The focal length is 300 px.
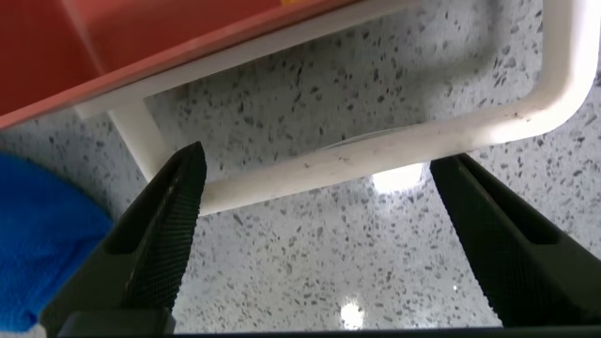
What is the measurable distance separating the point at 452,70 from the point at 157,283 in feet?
0.436

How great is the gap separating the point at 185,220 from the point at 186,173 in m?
0.015

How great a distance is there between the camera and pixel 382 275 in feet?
0.570

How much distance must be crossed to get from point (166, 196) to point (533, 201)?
0.166 m

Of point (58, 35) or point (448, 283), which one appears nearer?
point (58, 35)

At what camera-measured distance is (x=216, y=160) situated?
15.2 cm

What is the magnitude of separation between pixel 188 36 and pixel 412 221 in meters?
0.139

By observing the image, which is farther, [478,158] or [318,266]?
[318,266]

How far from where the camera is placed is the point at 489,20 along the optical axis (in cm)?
11.8

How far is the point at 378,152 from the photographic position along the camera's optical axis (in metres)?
0.102

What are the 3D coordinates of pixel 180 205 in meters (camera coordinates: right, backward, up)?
(-0.034, -0.090, -0.011)

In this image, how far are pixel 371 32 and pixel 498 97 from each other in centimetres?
6.2

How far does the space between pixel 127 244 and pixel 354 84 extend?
10.5 cm

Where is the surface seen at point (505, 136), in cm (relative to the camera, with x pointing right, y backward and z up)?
(6.7, -9.6, 1.0)

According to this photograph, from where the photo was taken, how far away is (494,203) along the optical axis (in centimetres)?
8.2

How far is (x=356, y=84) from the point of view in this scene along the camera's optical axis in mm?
132

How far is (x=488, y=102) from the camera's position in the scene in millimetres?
131

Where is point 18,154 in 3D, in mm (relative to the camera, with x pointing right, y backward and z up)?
(-147, -160, 7)

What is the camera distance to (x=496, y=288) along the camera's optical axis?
0.269 feet

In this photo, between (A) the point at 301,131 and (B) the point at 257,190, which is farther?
(A) the point at 301,131

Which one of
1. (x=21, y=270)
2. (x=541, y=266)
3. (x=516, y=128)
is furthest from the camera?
(x=21, y=270)

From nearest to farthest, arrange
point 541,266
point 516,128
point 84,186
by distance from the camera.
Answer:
point 541,266
point 516,128
point 84,186

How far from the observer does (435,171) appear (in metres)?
0.114
